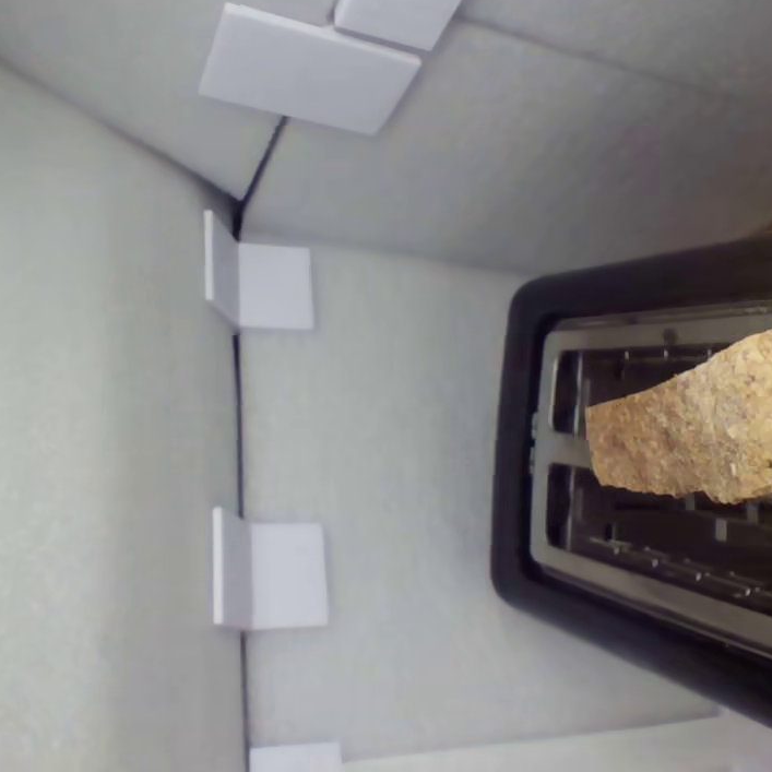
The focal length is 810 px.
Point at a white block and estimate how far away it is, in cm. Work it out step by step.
Location: (289, 69)
Edge pixels: (212, 47), (400, 97)
Size in the image = √((400 − 212)² + (97 − 47)²) = 195 px
Physical size ≈ 12.2 cm
Distance from the camera = focal length × physical size ÷ size in the image = 810 × 12.2 ÷ 195 = 50.7 cm
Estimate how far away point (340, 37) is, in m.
0.475
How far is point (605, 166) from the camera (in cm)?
62.8
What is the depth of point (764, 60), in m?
0.544
